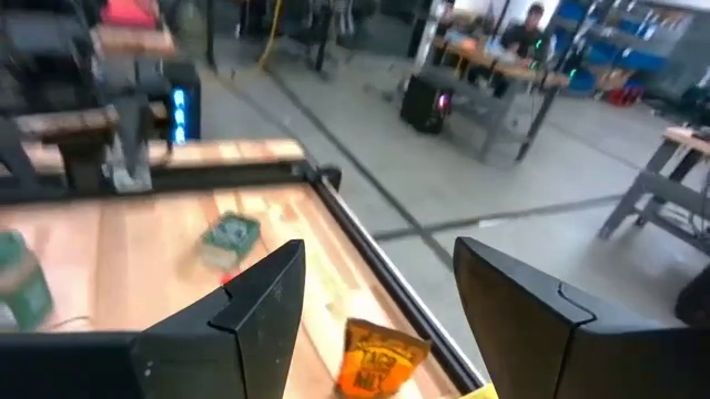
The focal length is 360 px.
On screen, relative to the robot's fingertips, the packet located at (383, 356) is lower.
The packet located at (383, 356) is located 0.259 m from the end effector's fingertips.
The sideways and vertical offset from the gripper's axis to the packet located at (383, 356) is 0.017 m right and 0.200 m down.
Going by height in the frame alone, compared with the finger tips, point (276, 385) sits lower.
